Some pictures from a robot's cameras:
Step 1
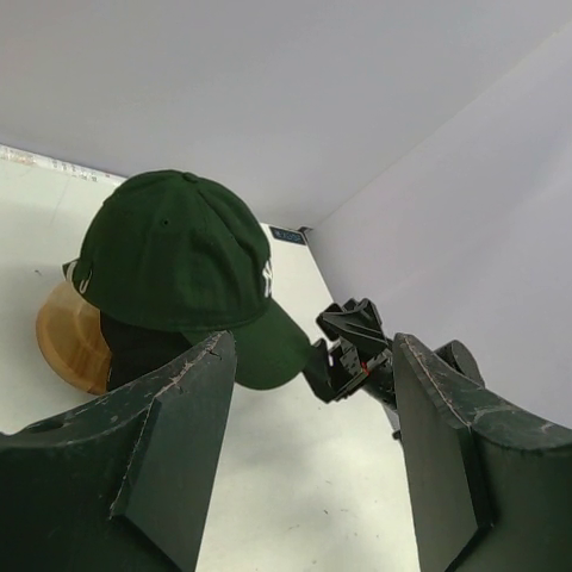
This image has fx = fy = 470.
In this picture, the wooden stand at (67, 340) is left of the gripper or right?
left
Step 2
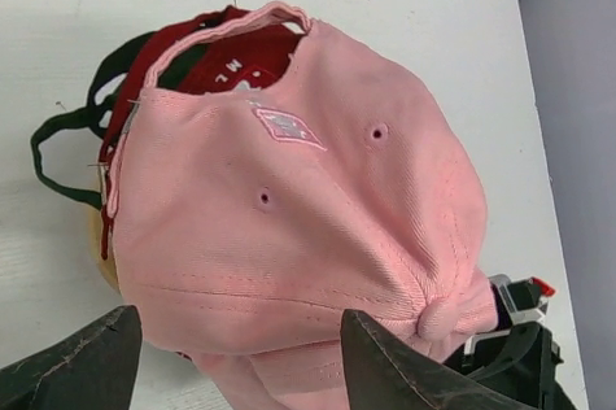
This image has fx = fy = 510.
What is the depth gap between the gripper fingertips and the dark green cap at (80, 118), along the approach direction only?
~0.132m
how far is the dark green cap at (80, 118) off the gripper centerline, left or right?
left by 0.083m
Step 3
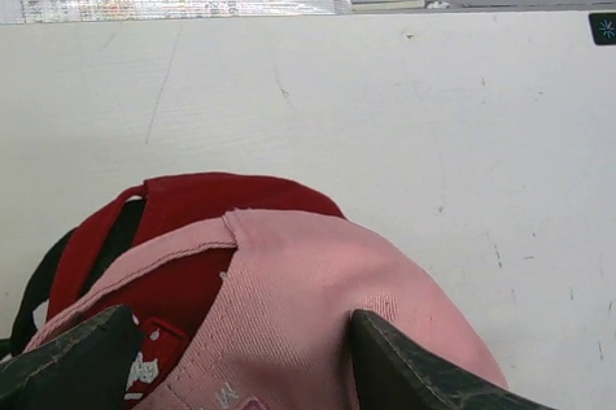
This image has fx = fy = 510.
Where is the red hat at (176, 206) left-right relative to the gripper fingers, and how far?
left by 0.021m
